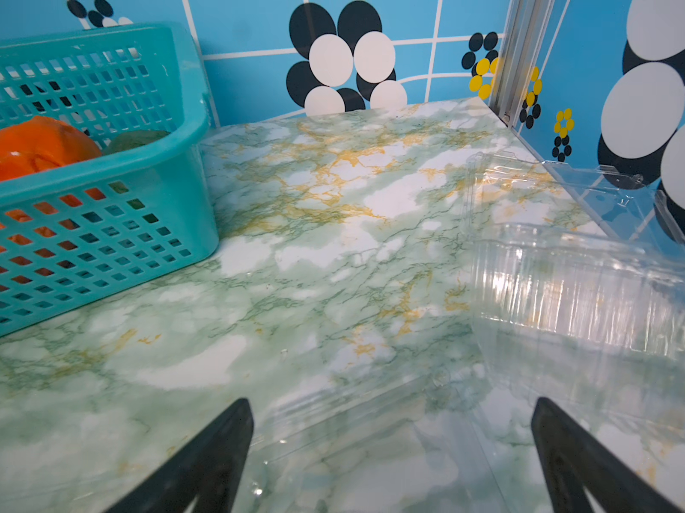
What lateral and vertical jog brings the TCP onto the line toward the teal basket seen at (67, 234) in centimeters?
left 18.2; up 2.3
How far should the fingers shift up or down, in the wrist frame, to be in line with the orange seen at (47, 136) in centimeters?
up 6.2
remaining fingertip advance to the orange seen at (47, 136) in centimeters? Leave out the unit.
18.2
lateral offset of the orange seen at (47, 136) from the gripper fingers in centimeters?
left 27.4
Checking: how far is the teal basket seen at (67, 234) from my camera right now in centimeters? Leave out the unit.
16.4
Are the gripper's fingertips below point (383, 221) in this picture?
yes
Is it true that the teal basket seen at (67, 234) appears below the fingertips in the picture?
no
